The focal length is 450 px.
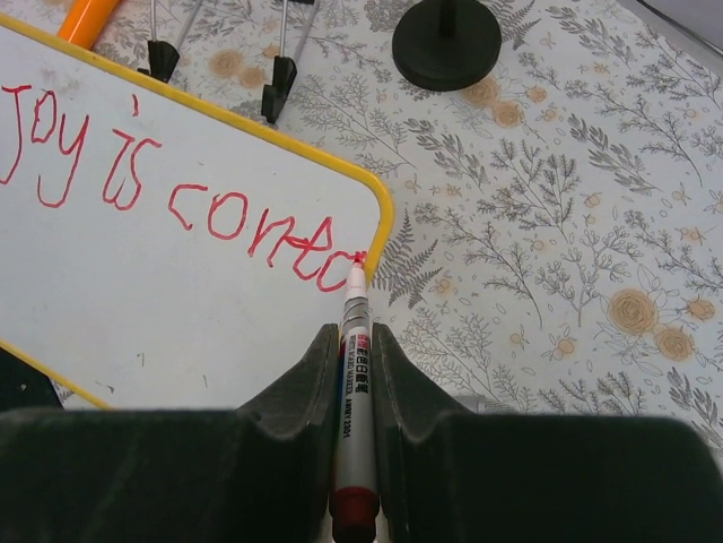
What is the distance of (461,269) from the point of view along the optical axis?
411mm

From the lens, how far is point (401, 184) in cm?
44.1

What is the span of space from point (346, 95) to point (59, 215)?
0.315 m

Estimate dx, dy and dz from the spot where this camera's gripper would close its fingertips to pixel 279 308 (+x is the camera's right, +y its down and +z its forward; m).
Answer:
(-0.041, -0.003, 0.078)

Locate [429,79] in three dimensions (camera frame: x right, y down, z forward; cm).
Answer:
(7.0, -20.3, 45.6)

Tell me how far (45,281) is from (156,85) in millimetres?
148

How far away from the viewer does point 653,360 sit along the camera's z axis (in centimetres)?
37.0

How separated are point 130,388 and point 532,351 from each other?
1.026 feet

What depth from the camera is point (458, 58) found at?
1.491 ft

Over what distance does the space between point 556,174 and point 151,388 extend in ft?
1.276

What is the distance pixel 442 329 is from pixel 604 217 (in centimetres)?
18.4

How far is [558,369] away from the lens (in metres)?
0.378

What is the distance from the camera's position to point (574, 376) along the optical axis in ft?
1.230

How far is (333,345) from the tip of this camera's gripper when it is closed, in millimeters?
27

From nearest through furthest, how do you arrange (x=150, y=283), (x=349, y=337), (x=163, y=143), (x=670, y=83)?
(x=349, y=337), (x=163, y=143), (x=150, y=283), (x=670, y=83)

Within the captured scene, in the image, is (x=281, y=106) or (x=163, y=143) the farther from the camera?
(x=281, y=106)

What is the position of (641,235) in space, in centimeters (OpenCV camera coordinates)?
(25.4, -3.7, 39.9)

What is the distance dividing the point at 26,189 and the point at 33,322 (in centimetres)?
8.7

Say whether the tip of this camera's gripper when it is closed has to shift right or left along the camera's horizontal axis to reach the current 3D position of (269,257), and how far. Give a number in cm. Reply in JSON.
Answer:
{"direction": "left", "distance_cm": 4.5}

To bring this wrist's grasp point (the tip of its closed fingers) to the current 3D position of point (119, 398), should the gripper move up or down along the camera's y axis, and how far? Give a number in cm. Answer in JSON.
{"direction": "down", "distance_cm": 5.9}

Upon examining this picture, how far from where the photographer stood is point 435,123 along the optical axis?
17.91 inches

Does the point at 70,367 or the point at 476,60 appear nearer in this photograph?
the point at 70,367

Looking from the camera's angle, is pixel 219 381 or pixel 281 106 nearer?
pixel 219 381

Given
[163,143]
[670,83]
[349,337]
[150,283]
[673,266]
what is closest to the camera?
[349,337]

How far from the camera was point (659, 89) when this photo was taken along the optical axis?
43.6 centimetres

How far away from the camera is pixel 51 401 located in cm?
42.8

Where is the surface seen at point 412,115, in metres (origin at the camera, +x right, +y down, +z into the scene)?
(0.053, -0.167, 0.461)
